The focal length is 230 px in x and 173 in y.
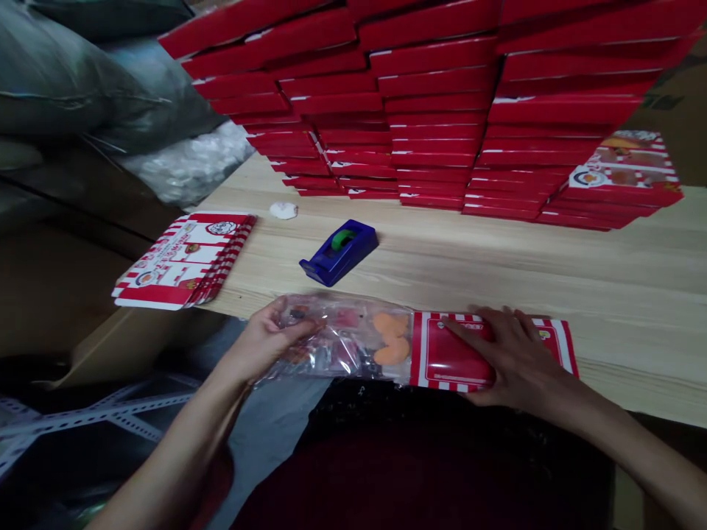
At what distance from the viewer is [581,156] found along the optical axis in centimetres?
26.6

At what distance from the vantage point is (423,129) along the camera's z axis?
1.067ft

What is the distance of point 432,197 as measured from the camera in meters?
0.449

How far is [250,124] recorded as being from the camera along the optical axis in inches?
15.97

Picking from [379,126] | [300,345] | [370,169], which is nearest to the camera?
[300,345]

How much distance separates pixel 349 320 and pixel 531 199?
396 mm

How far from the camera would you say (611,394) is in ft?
0.849

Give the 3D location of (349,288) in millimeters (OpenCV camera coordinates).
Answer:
(-5, 56, 419)

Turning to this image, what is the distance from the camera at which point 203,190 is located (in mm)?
870

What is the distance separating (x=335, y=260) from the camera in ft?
1.342

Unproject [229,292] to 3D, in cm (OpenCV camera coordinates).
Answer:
(-22.8, 6.9, 46.1)

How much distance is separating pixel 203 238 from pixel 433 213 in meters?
0.471

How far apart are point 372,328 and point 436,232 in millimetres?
268

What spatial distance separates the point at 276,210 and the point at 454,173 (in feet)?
1.274

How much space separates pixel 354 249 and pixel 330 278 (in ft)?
0.261

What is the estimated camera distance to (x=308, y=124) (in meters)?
0.386

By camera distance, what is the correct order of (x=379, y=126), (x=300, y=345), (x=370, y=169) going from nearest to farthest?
(x=300, y=345) < (x=379, y=126) < (x=370, y=169)

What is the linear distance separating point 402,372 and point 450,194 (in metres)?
0.409

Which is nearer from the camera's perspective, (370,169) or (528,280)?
(528,280)

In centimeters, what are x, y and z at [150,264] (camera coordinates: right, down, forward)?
(-37.2, 0.0, 47.3)

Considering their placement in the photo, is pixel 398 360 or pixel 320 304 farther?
pixel 320 304

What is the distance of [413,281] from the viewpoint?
395 mm
